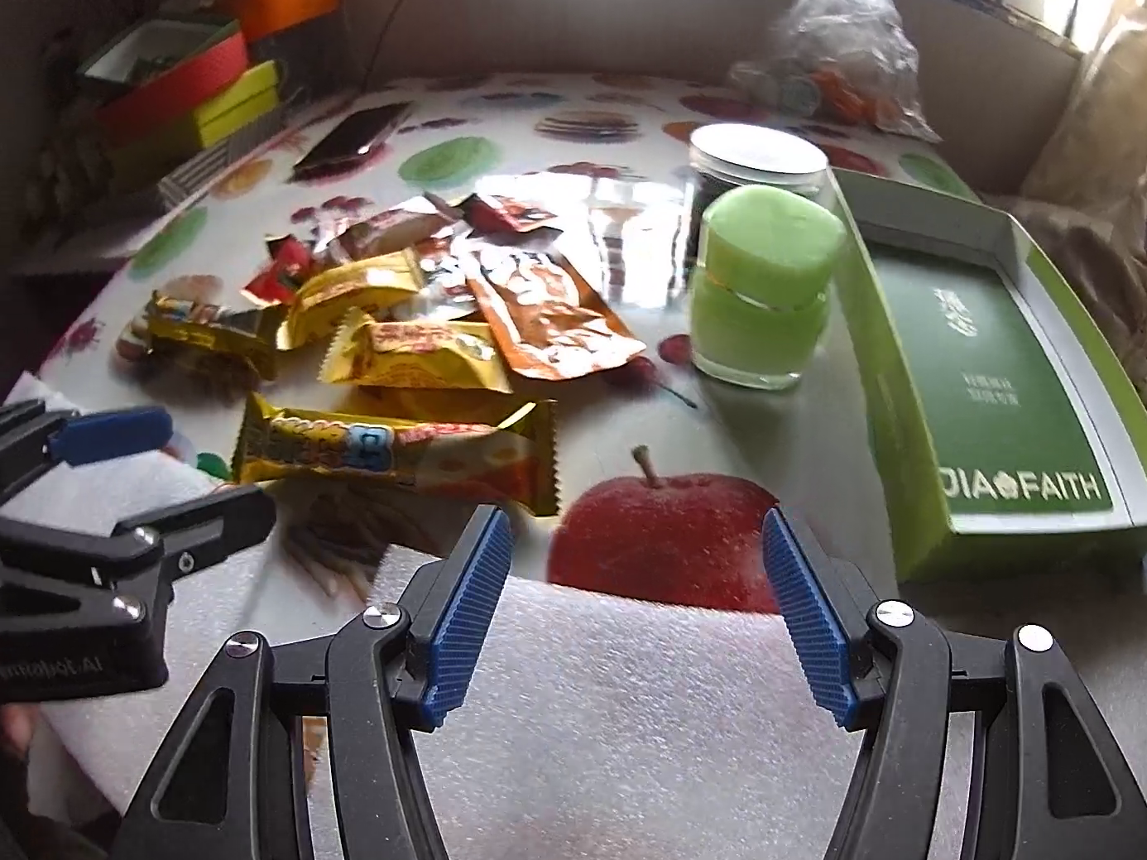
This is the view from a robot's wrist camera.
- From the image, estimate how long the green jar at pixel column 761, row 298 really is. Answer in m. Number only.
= 0.078
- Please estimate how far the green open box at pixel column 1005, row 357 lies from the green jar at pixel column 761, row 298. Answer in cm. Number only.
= 16.3
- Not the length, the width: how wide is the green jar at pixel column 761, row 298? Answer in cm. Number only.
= 5.1
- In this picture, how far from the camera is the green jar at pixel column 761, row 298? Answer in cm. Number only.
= 16.7
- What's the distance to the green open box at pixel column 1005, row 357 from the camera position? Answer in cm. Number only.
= 21.7
